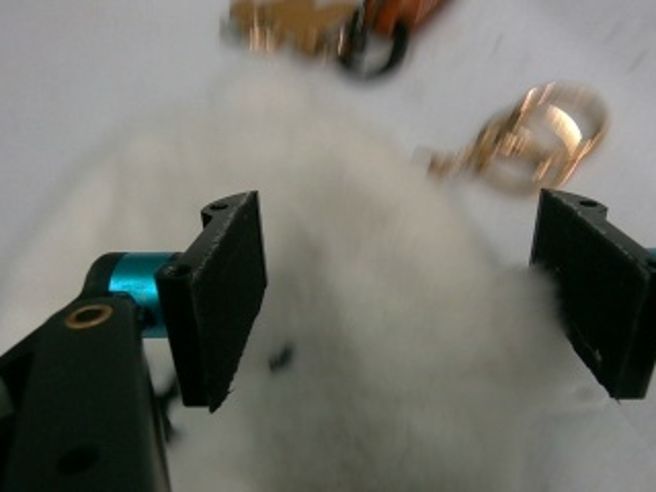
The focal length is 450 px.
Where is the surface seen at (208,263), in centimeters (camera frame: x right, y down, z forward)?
(-2.1, 0.3, 8.0)

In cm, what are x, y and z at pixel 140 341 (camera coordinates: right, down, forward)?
(-2.8, 1.4, 6.9)

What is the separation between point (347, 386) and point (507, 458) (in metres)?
0.036

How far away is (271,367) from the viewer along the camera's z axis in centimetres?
11.3

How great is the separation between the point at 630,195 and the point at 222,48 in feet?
0.542

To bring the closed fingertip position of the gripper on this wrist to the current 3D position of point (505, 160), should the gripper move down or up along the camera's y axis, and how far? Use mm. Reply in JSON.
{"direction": "up", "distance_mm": 33}

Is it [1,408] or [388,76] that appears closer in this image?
[1,408]

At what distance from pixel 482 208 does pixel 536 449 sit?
0.067m

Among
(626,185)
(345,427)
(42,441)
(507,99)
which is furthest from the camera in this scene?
(507,99)

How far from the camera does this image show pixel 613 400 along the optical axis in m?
0.101

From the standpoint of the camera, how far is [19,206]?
0.184 meters

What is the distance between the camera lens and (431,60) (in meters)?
0.160

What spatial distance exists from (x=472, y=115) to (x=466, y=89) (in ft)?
0.039

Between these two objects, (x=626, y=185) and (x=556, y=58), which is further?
(x=556, y=58)

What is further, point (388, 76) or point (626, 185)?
point (388, 76)

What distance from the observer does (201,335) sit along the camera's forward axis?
0.077 metres

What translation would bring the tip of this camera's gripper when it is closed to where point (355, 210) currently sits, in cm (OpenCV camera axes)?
(-0.9, -1.7, 2.0)

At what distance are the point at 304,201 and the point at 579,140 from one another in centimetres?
8.7

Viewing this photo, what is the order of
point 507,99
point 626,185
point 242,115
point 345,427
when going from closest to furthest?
1. point 345,427
2. point 626,185
3. point 507,99
4. point 242,115

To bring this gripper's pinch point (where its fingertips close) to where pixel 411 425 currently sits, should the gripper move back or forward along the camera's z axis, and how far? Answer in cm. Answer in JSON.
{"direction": "back", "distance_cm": 1.9}

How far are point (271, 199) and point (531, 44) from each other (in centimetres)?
10.6

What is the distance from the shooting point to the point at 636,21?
14.4 centimetres

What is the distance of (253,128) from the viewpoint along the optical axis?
16.8 centimetres

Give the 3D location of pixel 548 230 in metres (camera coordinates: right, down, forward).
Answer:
(0.049, -0.003, 0.095)

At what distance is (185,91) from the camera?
7.37 inches

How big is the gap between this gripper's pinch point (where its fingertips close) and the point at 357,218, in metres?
0.025

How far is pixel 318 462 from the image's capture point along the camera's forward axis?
0.098m
